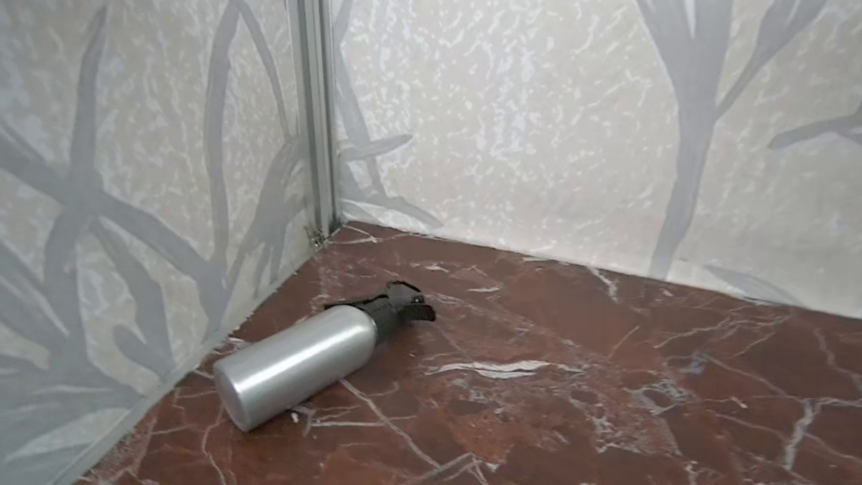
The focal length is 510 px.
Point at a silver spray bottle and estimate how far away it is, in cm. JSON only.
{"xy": [273, 373], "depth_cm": 33.5}
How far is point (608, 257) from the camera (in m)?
0.563
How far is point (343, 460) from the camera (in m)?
0.328
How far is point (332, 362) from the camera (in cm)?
36.1
